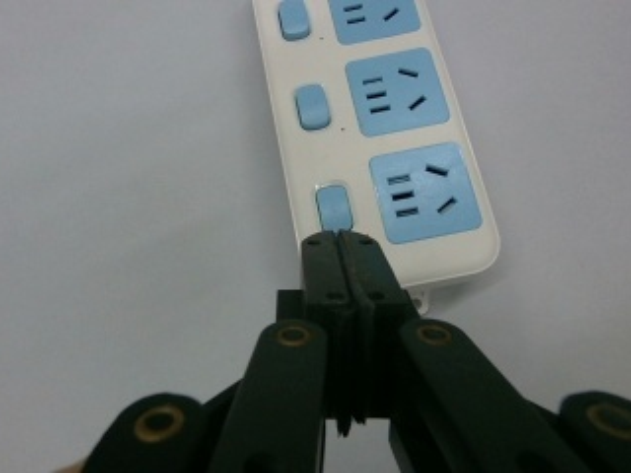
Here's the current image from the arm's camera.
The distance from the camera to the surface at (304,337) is 2.9 inches.
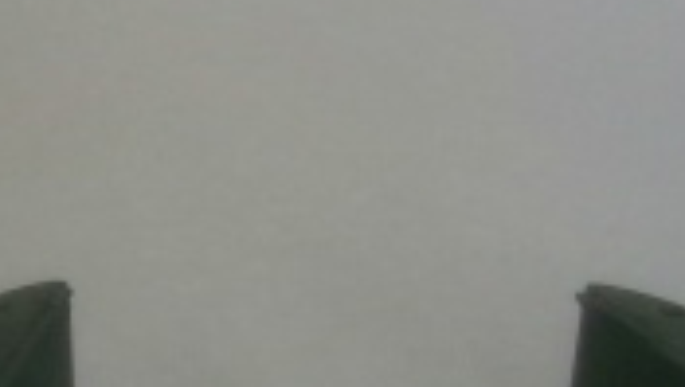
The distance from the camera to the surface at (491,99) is 8.8 inches.
